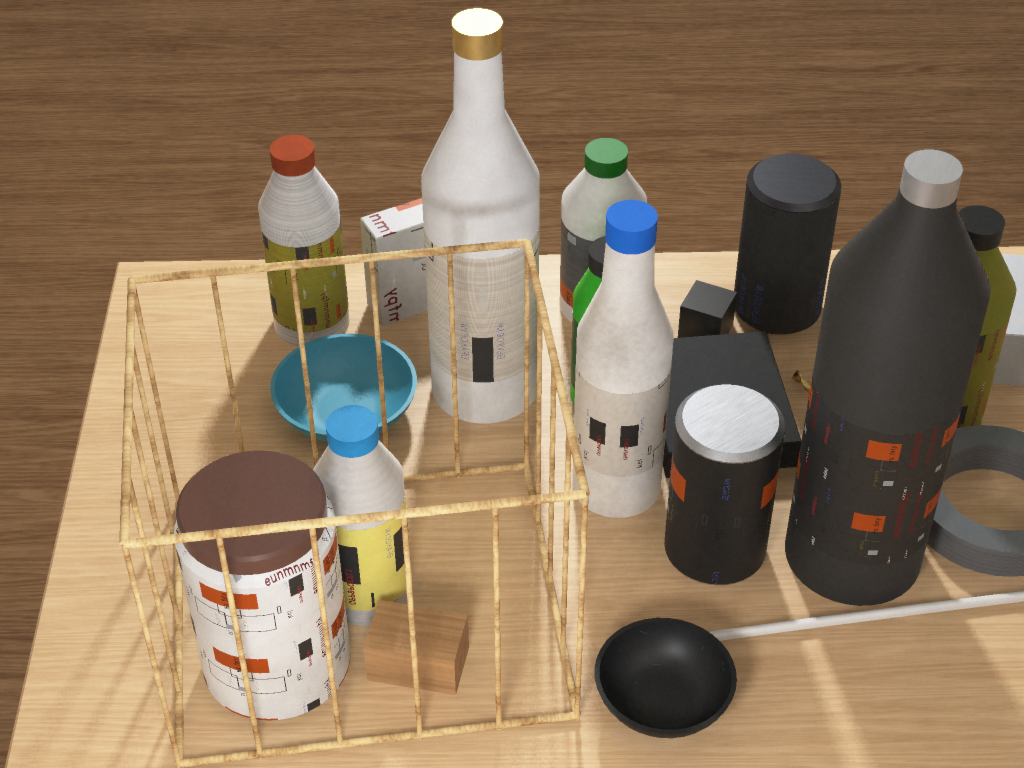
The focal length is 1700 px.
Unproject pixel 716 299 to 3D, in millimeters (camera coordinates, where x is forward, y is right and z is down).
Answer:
(1235, 149, -61)

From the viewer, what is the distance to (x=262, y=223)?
1.183 metres

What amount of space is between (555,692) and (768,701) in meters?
0.128

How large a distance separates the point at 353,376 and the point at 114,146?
162.3cm

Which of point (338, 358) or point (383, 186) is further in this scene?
point (383, 186)

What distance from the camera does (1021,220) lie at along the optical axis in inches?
100.93

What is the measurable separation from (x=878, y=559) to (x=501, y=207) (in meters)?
0.318

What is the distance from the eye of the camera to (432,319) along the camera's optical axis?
114.9cm

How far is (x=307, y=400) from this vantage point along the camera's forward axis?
3.551 feet

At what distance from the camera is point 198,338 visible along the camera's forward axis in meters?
1.254

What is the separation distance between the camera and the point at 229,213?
258.4cm

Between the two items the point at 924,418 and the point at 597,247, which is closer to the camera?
the point at 924,418

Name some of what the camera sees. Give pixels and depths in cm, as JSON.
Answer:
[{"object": "bottle", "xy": [624, 370], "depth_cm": 103.2}]

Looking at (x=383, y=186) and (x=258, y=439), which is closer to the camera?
(x=258, y=439)

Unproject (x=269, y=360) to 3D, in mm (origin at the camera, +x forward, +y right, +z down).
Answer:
(1237, -177, -17)

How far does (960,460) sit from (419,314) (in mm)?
406

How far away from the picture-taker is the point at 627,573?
1.092 metres

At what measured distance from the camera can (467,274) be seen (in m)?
1.095
